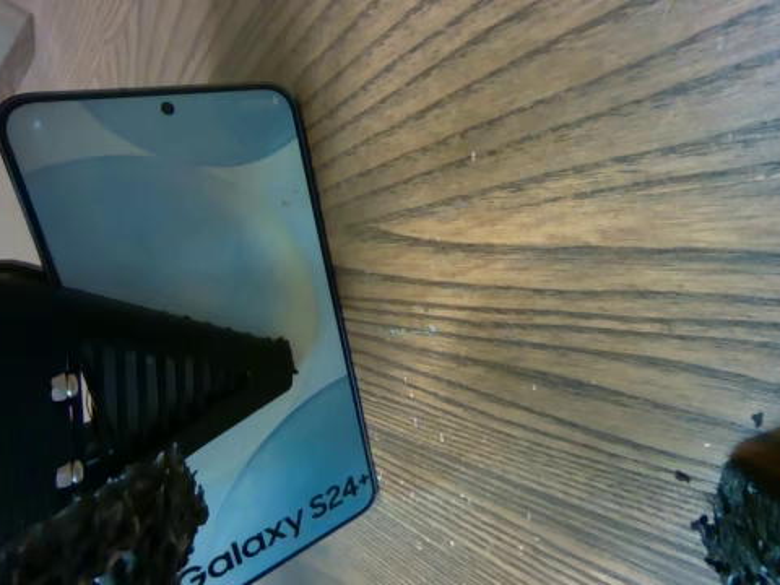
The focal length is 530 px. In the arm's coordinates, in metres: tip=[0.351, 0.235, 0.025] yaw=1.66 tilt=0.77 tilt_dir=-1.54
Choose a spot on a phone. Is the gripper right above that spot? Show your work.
Phone: pixel (163, 173)
Spot straight below the gripper: (580, 398)
Gap right in the picture: about -0.108 m
Gap up in the picture: about 0.044 m
Picture right, in the arm's axes = (cos(yaw), sin(yaw)) = (cos(1.66), sin(1.66)) = (-0.089, 0.996)
Picture up, in the arm's axes = (-sin(yaw), cos(yaw)) = (-0.996, -0.089)
Move = gap right * picture right + gap up * picture up = -0.108 * (-0.089, 0.996) + 0.044 * (-0.996, -0.089) = (-0.034, -0.111) m
Goal = tip + move = (0.351, 0.235) + (-0.034, -0.111) = (0.317, 0.124) m
Length of the move = sqrt((-0.034)^2 + (-0.111)^2) = 0.116 m
Lined up (within 0.02 m)? 0.116 >= 0.02, so no
